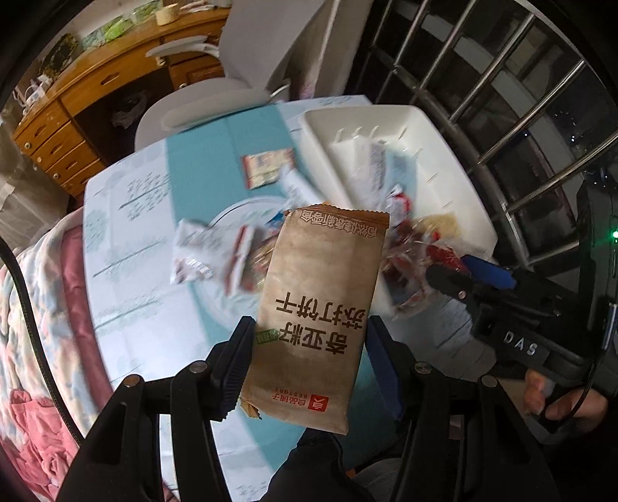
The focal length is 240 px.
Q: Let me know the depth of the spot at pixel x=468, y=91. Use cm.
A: 31.4
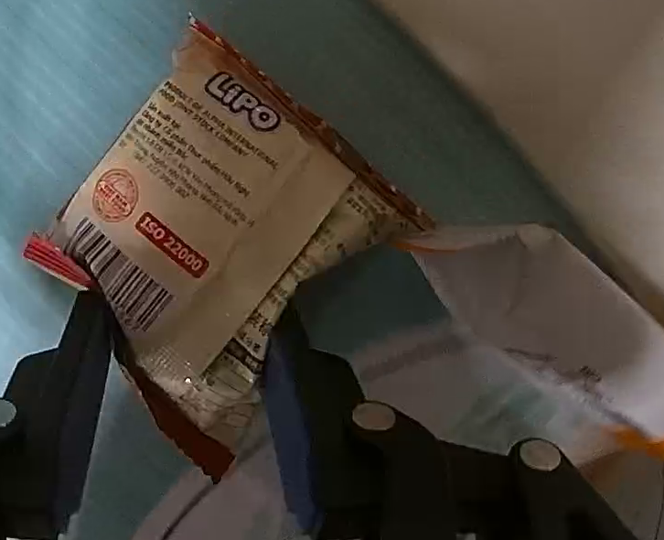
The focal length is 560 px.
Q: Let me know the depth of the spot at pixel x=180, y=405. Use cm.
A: 11.5
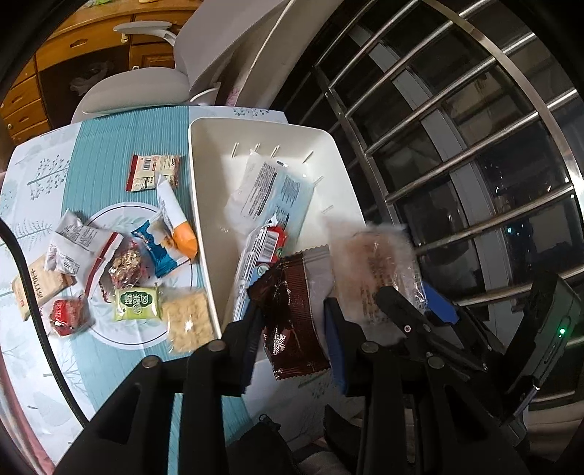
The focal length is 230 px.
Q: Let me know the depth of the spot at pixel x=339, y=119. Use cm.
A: 47.7
